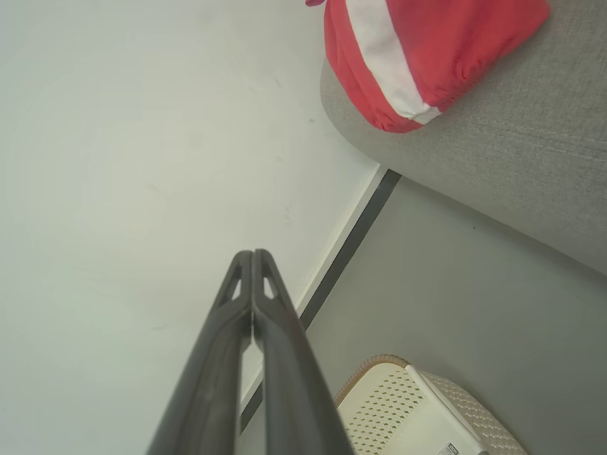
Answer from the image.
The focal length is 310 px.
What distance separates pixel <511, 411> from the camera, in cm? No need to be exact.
42
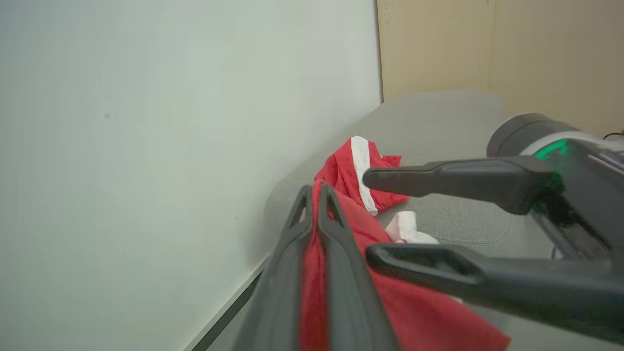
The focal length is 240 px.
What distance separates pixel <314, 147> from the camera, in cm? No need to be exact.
94
